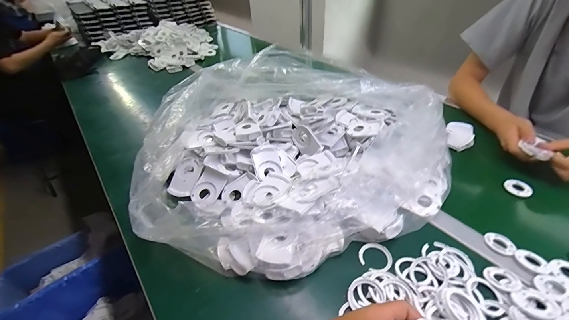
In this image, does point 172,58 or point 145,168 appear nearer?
point 145,168

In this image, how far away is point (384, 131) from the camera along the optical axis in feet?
1.83

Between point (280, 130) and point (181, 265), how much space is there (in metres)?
0.36

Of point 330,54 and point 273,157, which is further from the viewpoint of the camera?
point 330,54

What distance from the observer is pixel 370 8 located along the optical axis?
66.97 inches

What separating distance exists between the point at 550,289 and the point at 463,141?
14.03 inches

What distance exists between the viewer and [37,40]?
150.7 centimetres

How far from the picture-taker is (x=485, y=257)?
16.89 inches

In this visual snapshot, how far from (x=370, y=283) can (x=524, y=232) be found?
82.5cm

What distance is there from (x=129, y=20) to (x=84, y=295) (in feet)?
5.06

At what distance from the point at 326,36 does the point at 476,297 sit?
1.66 m

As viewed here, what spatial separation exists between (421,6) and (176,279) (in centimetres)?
187.3

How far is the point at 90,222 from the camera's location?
47.07 inches

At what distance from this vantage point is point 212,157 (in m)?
0.58

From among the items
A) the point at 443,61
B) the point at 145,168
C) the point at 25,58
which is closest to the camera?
the point at 145,168

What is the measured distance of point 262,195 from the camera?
0.52m

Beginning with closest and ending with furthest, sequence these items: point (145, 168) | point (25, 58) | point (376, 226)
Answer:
point (376, 226)
point (145, 168)
point (25, 58)

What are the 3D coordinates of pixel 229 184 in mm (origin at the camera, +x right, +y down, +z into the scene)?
(-113, 51, 556)

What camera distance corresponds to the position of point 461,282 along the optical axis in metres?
0.40

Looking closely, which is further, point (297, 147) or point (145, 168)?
point (297, 147)

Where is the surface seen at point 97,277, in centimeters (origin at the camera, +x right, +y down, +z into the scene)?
(-53.8, 33.8, 78.2)

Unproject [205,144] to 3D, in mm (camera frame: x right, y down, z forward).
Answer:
(-187, -37, 639)

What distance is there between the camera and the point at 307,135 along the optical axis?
0.61 meters
